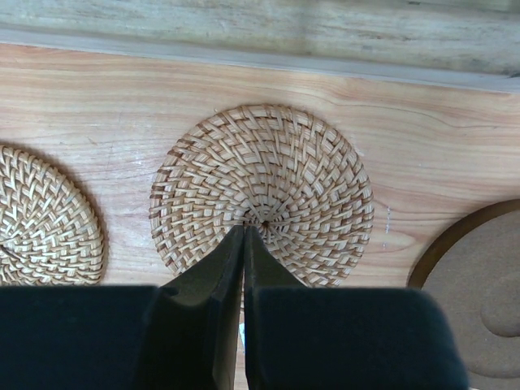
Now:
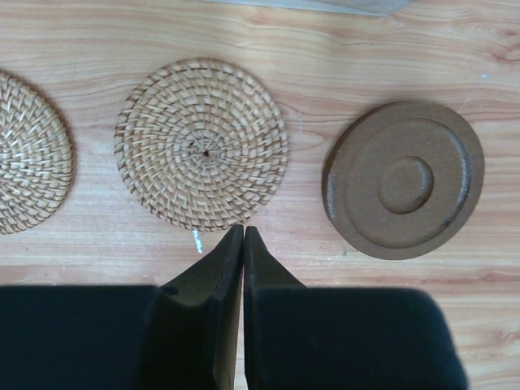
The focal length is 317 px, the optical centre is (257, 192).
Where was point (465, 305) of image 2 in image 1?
out of view
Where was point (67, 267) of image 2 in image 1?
hidden
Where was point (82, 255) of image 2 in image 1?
hidden
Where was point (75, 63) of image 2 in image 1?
[112, 142]
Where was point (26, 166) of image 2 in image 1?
[48, 261]
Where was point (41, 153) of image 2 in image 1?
[67, 247]
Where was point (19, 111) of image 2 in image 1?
[44, 198]
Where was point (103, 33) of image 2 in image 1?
[148, 107]
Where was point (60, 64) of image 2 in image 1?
[94, 142]
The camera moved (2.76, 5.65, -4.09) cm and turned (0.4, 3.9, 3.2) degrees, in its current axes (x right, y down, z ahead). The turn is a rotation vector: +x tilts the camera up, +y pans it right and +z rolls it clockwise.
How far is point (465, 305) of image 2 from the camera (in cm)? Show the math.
Same point in image 1: out of view, so can't triangulate
Depth ≈ 25.3 cm
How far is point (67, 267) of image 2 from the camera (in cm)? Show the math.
Same point in image 1: hidden, so can't triangulate
Depth ≈ 21.4 cm
